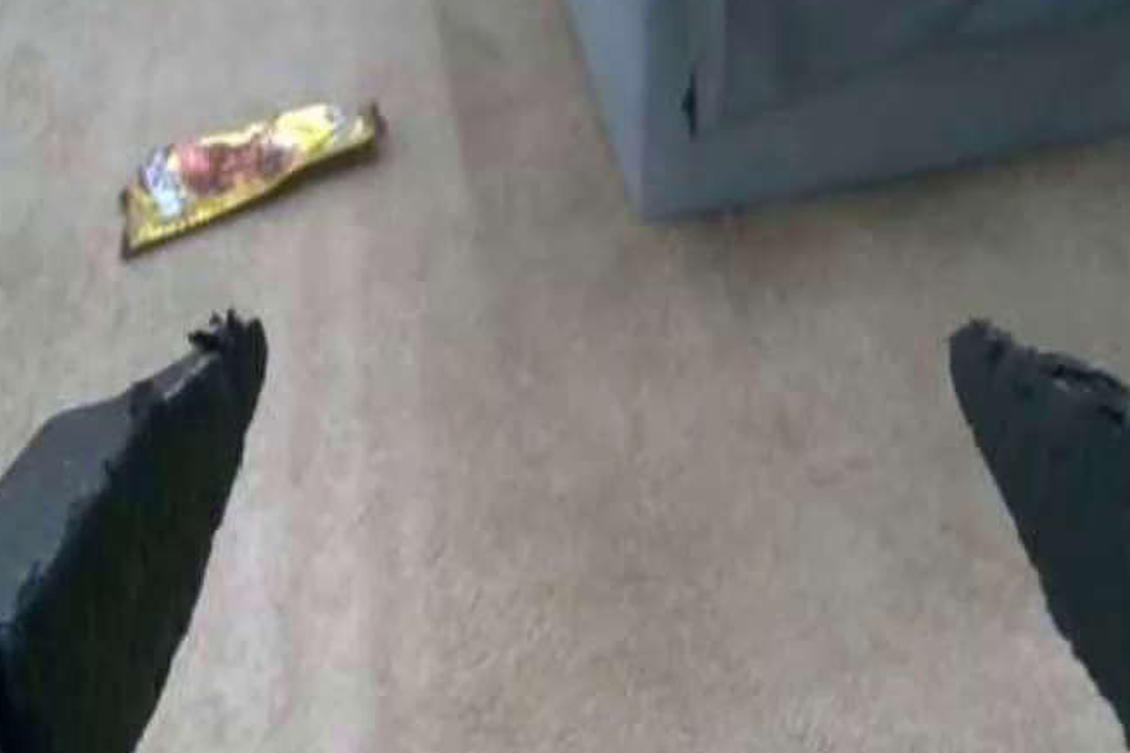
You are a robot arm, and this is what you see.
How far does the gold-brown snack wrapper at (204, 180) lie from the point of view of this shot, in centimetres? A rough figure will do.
It's about 64 cm away.

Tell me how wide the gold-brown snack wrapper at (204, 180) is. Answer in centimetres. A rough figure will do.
6 cm wide.

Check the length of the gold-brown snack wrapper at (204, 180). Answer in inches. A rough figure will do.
Roughly 8 in.

